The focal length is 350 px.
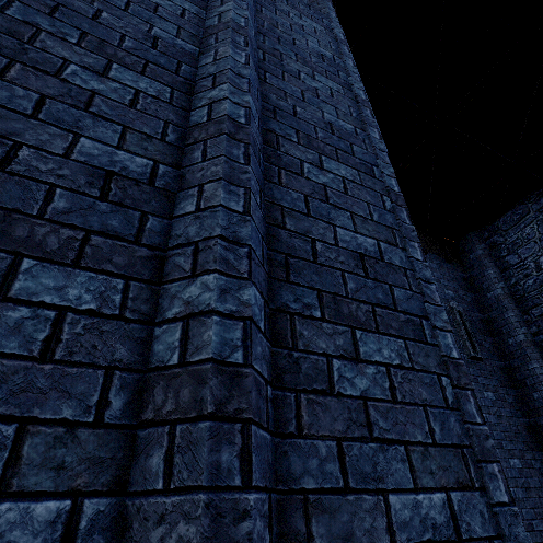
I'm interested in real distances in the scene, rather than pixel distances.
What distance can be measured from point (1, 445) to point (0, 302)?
1.48 feet

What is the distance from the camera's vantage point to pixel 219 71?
7.94 ft

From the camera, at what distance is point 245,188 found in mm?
1784

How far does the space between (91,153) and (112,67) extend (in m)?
0.80

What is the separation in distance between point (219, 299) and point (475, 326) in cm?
1060

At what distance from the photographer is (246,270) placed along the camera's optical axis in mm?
1481

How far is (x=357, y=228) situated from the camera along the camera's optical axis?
2406 mm

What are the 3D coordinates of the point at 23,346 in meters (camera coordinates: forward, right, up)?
(1.12, -0.79, -0.24)

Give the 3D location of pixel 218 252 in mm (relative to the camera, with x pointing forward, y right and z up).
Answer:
(1463, -220, 77)

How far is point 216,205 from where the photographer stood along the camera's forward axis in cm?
163

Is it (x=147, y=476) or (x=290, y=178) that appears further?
(x=290, y=178)

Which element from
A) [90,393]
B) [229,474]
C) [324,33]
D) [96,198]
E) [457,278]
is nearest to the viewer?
[229,474]

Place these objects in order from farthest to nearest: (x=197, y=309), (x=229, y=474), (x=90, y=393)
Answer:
(x=197, y=309) → (x=90, y=393) → (x=229, y=474)

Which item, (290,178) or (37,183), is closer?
(37,183)

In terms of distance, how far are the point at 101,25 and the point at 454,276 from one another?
11171 millimetres

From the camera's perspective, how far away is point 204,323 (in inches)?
50.2

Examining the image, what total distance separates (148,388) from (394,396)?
1.18 metres

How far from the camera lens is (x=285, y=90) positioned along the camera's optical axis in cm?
310

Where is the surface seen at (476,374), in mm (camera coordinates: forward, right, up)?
(8720, 5190, -2625)

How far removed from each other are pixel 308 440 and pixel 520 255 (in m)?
11.5

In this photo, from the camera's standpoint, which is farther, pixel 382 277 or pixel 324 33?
pixel 324 33

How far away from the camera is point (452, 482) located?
5.22 feet

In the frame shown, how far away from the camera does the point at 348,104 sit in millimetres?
3616
